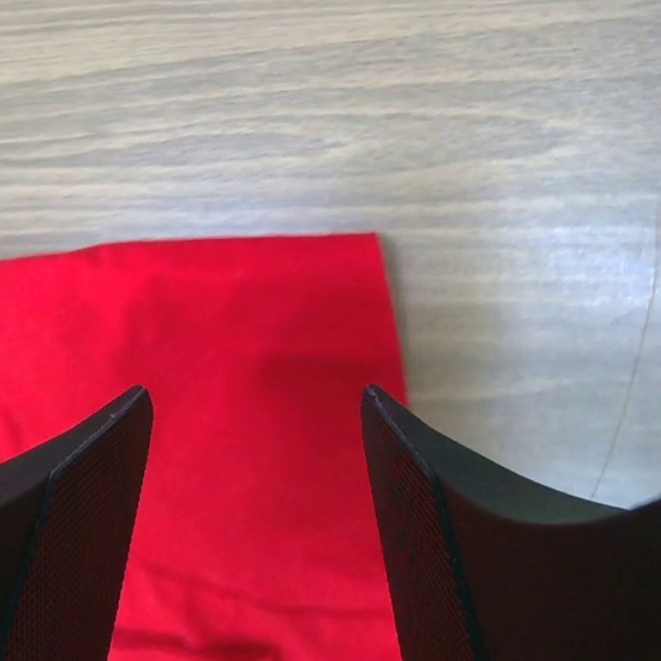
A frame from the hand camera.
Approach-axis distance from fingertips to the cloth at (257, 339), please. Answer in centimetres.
Approximately 3.7 centimetres.
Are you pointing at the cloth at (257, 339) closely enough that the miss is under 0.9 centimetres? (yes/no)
No
